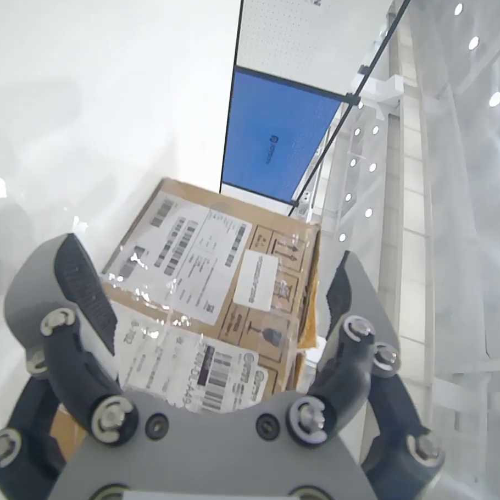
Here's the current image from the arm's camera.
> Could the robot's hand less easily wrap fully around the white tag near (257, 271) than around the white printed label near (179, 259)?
No
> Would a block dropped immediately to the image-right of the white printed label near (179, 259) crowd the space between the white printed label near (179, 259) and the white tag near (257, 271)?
Yes
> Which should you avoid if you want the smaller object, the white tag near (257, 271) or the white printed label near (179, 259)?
The white printed label
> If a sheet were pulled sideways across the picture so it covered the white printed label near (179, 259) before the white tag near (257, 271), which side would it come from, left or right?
Left
